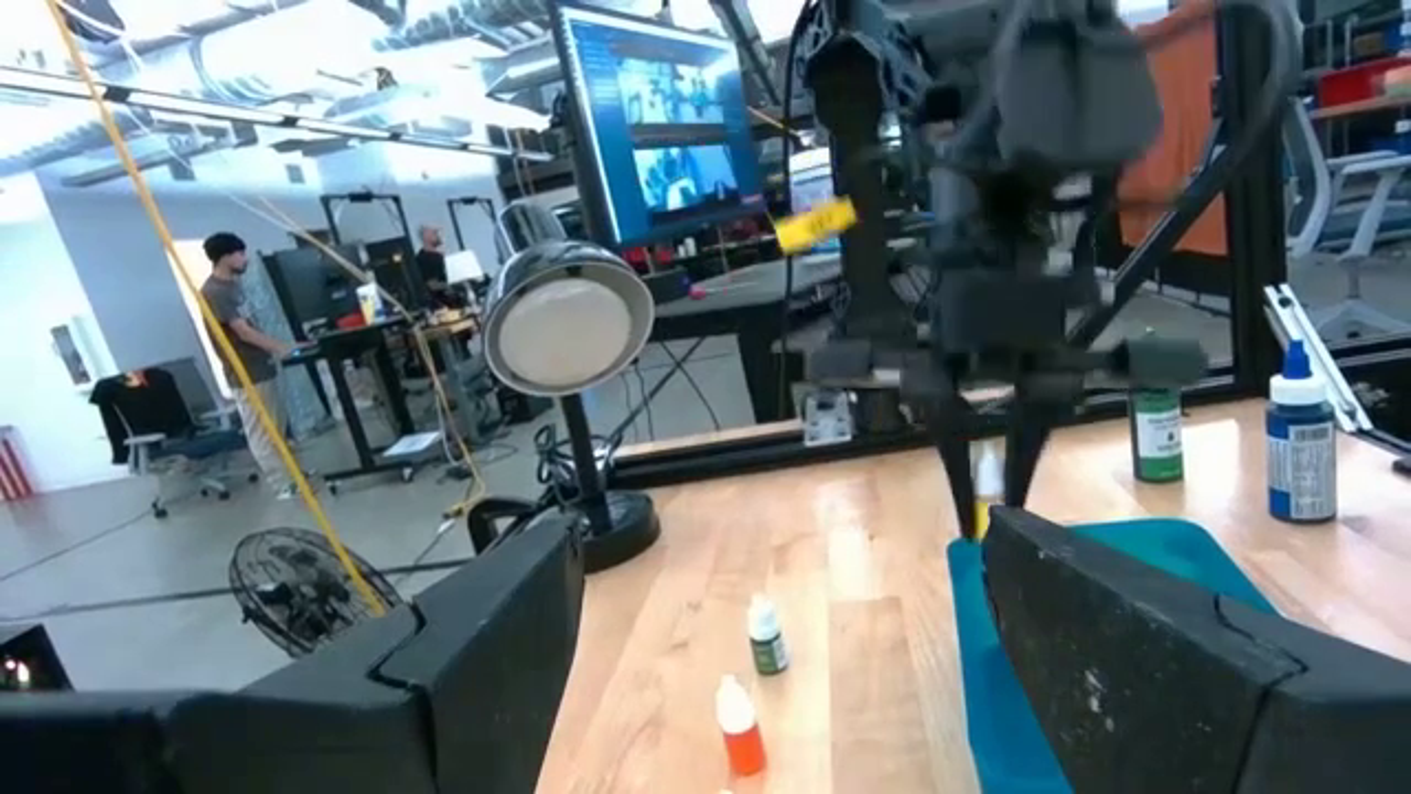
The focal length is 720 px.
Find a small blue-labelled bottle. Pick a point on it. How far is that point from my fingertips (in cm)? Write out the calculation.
Where the fingertips would meet: pixel (777, 528), depth: about 11.0 cm
Small blue-labelled bottle: pixel (1301, 428), depth: about 45.1 cm
Forward = object depth - fingertip depth = 45.1 - 11.0 = 34.1 cm
Right of the fingertips: about 36.7 cm
Down from the fingertips: about -0.3 cm
Distance = sqrt(forward^2 + right^2 + down^2) = sqrt(34.1^2 + 36.7^2 + (-0.3)^2) = 50.1 cm
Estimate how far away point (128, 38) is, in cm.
383.5
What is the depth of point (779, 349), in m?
1.133
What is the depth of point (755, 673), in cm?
43.6
